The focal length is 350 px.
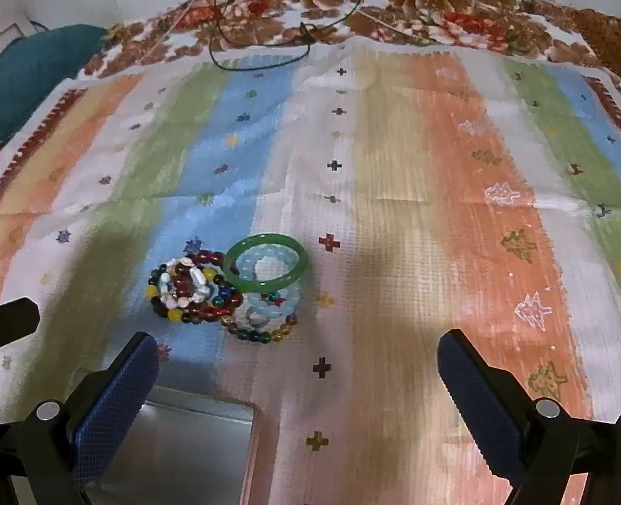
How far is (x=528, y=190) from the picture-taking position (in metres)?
0.342

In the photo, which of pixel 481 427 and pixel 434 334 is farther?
pixel 434 334

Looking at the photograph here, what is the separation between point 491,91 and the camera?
471 millimetres

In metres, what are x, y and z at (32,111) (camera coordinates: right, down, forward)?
(-0.666, -0.332, 0.595)

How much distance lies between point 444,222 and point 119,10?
3.589 ft

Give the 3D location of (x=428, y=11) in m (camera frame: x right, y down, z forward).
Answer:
(0.265, -0.533, 0.617)

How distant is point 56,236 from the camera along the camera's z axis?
0.364 meters

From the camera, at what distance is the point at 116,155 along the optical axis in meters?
0.460

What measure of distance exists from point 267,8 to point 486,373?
2.990ft

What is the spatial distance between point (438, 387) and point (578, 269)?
0.195 m

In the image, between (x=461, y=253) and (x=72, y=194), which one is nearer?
(x=461, y=253)

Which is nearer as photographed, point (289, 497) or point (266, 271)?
point (289, 497)

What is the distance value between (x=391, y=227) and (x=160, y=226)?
24.5 cm

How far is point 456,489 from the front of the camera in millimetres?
188

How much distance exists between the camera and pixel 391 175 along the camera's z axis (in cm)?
37.0

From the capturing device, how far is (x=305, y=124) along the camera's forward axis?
443mm

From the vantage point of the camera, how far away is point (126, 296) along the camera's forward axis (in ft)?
1.030

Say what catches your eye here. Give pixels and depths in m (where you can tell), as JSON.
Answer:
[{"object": "empty open metal tin", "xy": [185, 469], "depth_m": 0.214}, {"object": "green bangle", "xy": [268, 264]}]
